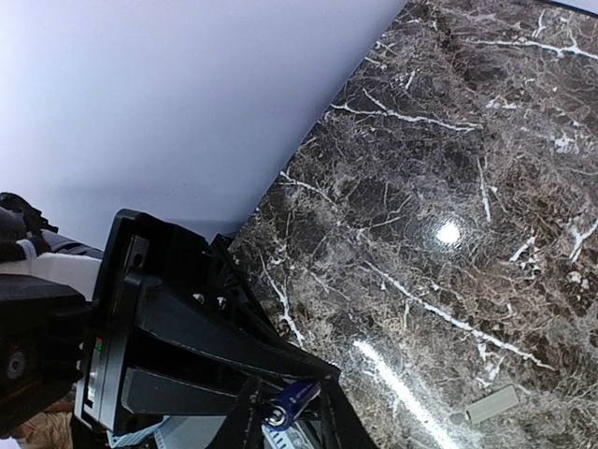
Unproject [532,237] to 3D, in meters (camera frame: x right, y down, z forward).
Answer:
(0.270, 0.013, 0.288)

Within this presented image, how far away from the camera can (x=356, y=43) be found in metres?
0.578

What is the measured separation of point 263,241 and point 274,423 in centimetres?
51.5

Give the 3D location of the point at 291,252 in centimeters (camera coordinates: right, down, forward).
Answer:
(0.1, 4.4, 52.7)

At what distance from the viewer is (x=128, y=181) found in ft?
1.699

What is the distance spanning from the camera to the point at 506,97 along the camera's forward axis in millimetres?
343

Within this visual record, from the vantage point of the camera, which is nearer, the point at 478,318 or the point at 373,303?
the point at 478,318

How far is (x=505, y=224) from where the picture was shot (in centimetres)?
31.3

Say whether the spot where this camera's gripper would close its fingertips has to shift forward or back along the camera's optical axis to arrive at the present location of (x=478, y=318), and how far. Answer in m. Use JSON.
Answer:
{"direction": "forward", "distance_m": 0.211}

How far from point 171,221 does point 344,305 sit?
378 mm

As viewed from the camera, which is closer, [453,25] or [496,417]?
[496,417]

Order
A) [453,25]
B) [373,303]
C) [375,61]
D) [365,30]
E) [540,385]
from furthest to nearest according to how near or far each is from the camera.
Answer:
1. [365,30]
2. [375,61]
3. [453,25]
4. [373,303]
5. [540,385]

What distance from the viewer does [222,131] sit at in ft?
1.832

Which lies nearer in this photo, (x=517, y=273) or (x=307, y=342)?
(x=517, y=273)

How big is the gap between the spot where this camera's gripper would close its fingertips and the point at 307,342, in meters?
0.376

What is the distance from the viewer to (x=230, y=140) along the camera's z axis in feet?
1.887

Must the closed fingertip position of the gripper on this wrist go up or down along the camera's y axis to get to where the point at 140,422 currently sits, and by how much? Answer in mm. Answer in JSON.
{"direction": "down", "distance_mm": 37}

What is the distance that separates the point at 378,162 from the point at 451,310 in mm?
240

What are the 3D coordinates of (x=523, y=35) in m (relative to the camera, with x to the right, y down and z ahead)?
(0.354, -0.288, 0.336)

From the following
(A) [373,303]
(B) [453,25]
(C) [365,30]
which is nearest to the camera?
(A) [373,303]

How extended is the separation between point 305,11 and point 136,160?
15.87 inches

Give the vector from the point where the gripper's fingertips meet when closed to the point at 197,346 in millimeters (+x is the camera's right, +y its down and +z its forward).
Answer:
(-33, -9, 11)

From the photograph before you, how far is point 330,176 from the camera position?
520 mm

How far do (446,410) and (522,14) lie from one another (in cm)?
58.2

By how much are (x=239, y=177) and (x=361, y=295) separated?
0.347 meters

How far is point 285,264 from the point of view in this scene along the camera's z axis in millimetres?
527

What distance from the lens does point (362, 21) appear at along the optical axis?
554mm
